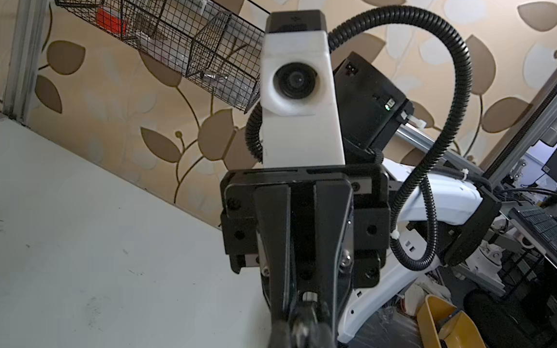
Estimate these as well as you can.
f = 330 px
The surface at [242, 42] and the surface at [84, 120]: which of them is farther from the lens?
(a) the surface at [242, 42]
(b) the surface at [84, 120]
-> (b)
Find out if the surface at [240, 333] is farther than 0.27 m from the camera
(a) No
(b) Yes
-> (b)
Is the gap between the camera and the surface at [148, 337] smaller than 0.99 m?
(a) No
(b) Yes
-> (b)
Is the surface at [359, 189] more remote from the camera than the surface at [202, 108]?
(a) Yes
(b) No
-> (b)
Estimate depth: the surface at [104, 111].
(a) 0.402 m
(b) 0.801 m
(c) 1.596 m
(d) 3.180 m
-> (b)
